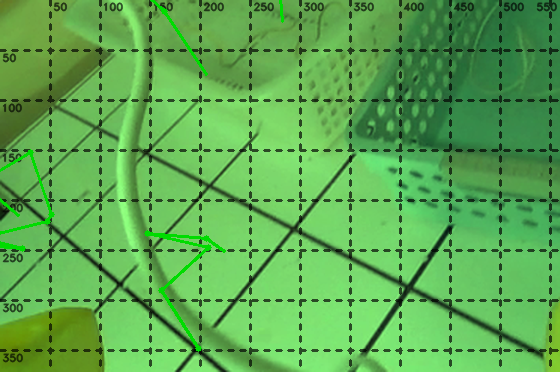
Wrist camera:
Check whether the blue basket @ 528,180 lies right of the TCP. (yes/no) yes
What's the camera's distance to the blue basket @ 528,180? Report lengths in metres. 0.286 meters
